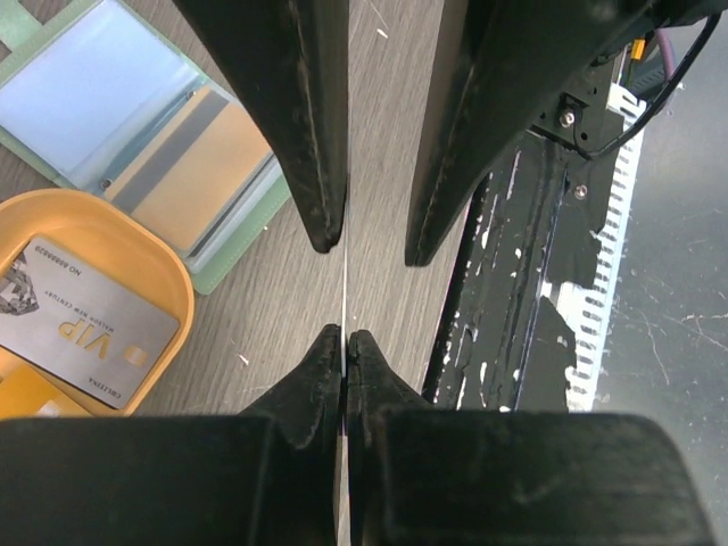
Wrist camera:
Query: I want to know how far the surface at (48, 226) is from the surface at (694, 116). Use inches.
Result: 19.6 in
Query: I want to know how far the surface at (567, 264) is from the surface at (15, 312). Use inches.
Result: 13.7 in
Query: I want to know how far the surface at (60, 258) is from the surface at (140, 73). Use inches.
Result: 4.4 in
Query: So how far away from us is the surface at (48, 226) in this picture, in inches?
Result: 9.7 in
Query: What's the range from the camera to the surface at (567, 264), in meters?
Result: 0.365 m
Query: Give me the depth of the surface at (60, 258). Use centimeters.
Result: 24.8 cm
